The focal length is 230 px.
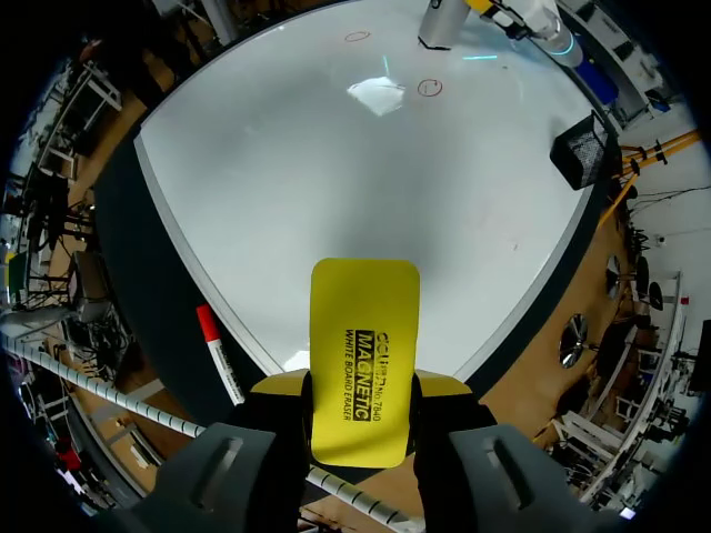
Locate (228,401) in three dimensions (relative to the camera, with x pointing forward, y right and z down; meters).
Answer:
(0.202, -0.149, 0.145)

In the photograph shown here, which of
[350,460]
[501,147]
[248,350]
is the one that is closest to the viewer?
[350,460]

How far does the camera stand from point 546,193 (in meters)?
0.223

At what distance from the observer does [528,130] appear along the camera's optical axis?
226 mm

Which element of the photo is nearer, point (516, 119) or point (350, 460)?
point (350, 460)

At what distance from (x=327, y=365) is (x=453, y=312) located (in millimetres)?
160

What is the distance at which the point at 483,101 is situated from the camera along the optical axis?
223 mm

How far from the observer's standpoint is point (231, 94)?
208 mm

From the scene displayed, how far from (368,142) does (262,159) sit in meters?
0.110

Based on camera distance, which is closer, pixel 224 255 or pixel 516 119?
pixel 224 255

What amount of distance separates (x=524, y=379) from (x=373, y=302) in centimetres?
27.2

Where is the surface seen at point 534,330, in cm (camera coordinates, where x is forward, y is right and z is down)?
(22.2, 21.2, 7.2)

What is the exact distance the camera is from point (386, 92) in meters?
0.217

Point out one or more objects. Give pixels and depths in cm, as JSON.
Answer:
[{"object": "yellow eraser", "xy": [363, 327], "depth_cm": 9.2}]

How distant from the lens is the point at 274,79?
0.693 feet

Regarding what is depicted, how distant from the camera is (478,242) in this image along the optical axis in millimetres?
215

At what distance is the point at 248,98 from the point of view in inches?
8.23

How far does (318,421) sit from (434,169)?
23.3 cm
